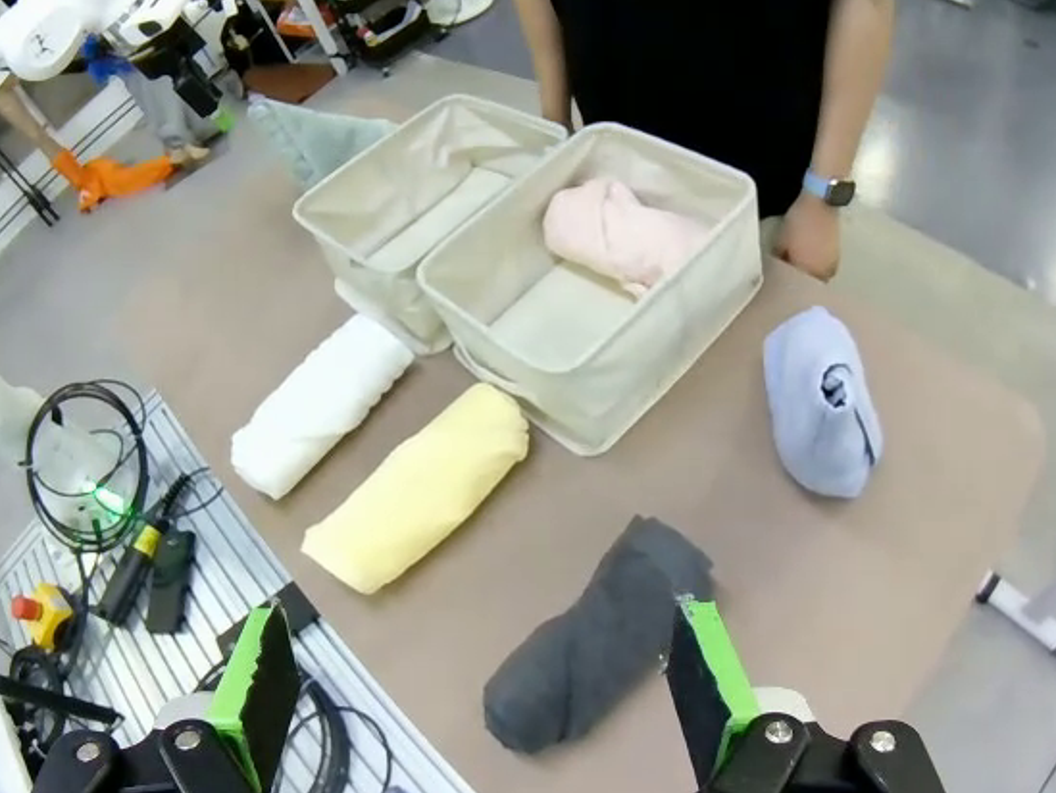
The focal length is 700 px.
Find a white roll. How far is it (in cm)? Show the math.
Pixel: (354, 368)
Opposite edges: (244, 479), (389, 333)
Size in the image = √((389 - 244)² + (479 - 333)²) = 206 px
True size ≈ 21.4 cm
Depth = focal length × true size / size in the image = 700 × 21.4 / 206 = 72.7 cm
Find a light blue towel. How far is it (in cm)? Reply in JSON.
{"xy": [824, 418], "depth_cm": 42.5}
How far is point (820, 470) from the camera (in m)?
0.528
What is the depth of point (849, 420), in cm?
47.2
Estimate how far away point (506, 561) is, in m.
0.625
